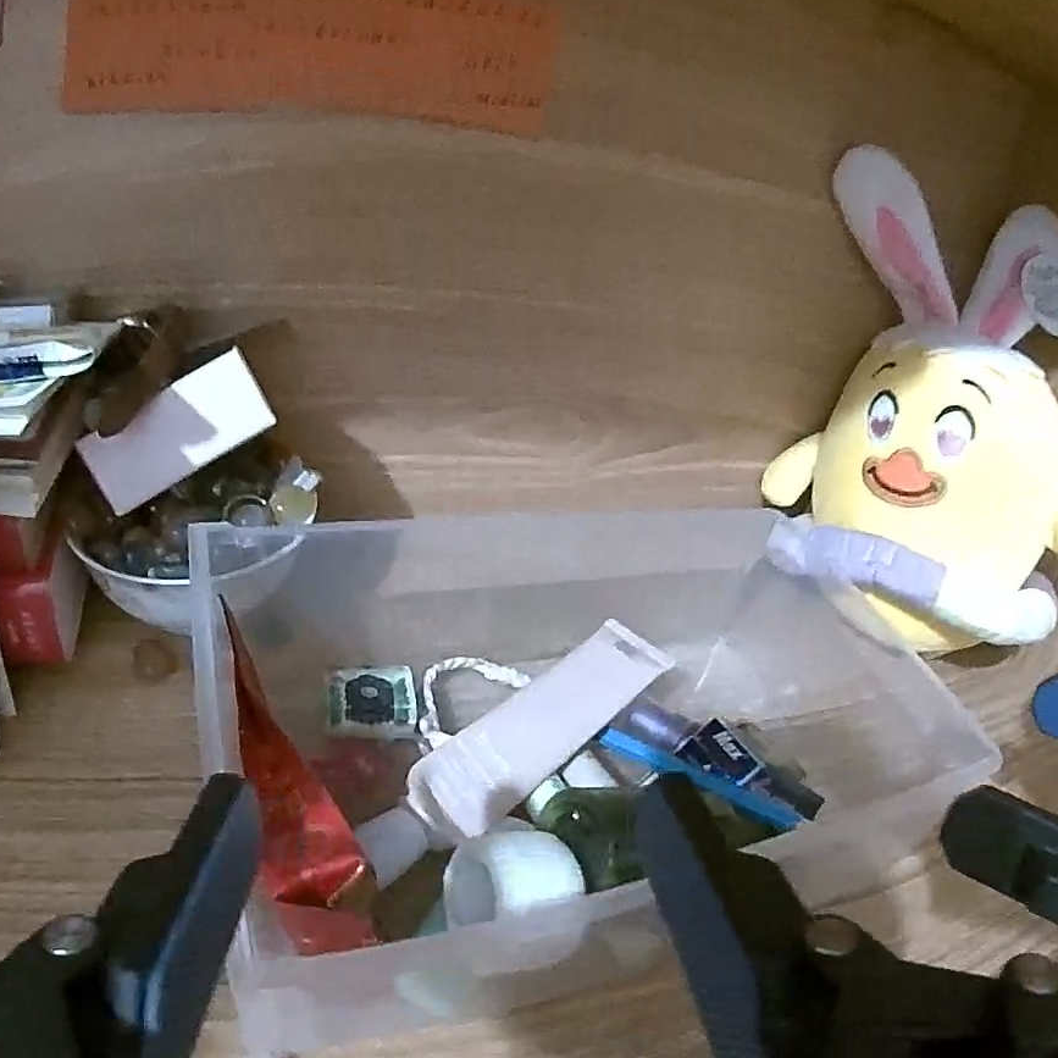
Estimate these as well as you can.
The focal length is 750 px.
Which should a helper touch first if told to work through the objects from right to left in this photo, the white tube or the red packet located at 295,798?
the white tube

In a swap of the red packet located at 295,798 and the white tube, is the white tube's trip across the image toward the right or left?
left

